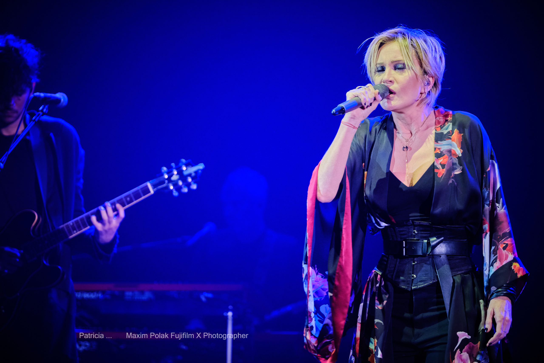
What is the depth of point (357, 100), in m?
9.176
